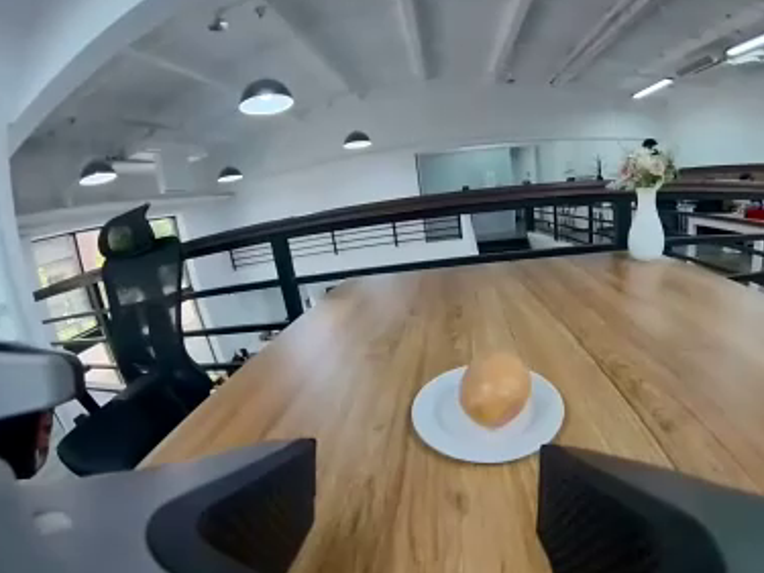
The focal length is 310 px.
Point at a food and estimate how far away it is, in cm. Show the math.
Location: (496, 388)
Edge pixels: (495, 353), (495, 427)
Apparent size = 427 - 353 = 74 px
Physical size: about 6.8 cm
Distance from the camera = focal length * physical size / apparent size = 310 * 6.8 / 74 = 28.5 cm
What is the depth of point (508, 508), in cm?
20.3
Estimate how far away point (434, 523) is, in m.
0.200
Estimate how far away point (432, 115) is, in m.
5.634
